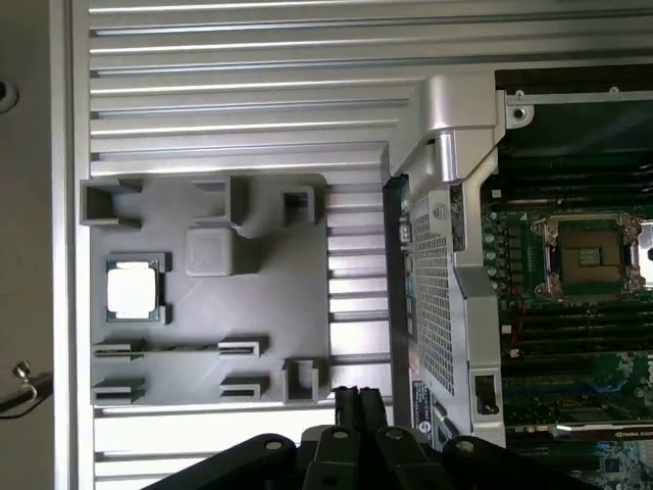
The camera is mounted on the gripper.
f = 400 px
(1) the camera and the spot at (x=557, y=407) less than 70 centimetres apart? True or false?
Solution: true
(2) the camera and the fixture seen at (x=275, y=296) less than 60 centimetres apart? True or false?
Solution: true
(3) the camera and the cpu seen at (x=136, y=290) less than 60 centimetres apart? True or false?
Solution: true
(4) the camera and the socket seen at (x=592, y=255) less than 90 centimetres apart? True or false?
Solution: true
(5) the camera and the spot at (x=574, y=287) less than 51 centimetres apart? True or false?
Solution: true
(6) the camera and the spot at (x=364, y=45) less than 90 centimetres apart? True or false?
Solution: true
